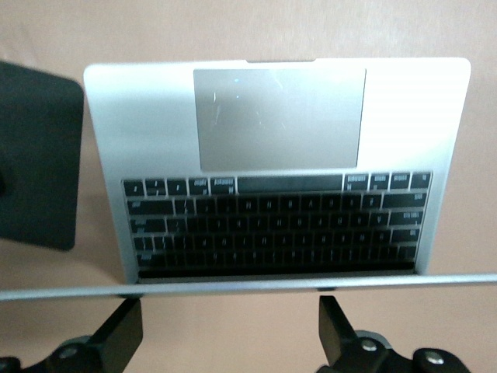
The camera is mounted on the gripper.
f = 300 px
Q: Report the depth value at the trackpad at 279,117. (in centimeters) Digits only.
A: 24.7
Q: teleop here, will the trackpad at 279,117 fit between the pads at 5 cm open?
A: No
Q: How long is the trackpad at 279,117 physically in centimeters? Digits only.
A: 13.5
Q: Distance from the keyboard at 272,225 to the trackpad at 279,117 in centimeters? Digits only.
A: 9.8
